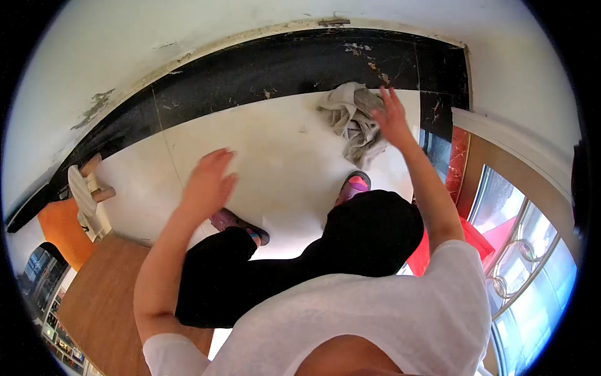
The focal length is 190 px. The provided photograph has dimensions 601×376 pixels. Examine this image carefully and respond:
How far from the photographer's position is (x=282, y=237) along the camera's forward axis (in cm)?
68.0

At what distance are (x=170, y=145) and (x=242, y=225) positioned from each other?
0.375 metres

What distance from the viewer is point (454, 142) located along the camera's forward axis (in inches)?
18.89

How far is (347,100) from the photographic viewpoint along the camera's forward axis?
1.327ft

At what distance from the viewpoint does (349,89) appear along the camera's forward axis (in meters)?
0.397

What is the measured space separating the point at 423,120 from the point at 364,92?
0.215m

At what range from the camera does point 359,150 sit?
51.3 centimetres

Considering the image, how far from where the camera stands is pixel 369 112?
0.417 metres

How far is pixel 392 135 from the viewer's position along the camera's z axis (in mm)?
363

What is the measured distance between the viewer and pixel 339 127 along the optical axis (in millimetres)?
447

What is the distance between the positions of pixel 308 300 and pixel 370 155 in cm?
41.1

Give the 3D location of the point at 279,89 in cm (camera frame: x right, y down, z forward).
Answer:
(-3.7, -25.9, 45.5)

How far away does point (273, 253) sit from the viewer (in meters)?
0.601

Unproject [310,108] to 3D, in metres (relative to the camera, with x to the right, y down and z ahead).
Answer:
(0.043, -0.210, 0.469)

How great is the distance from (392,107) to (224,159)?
1.210ft

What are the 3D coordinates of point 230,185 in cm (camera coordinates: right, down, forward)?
(-10.7, -0.4, 31.0)

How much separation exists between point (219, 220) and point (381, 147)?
21.98 inches
